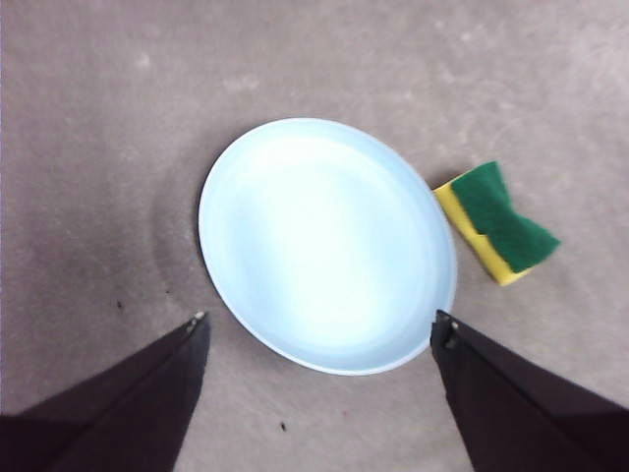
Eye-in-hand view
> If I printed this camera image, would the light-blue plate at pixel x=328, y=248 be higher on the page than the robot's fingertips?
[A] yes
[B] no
[A]
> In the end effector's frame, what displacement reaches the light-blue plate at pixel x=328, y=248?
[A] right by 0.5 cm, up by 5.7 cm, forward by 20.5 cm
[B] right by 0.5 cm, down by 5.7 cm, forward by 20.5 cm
[B]
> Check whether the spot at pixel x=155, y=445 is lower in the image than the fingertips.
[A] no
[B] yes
[B]
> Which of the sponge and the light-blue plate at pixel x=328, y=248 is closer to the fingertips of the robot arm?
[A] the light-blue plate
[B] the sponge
[A]
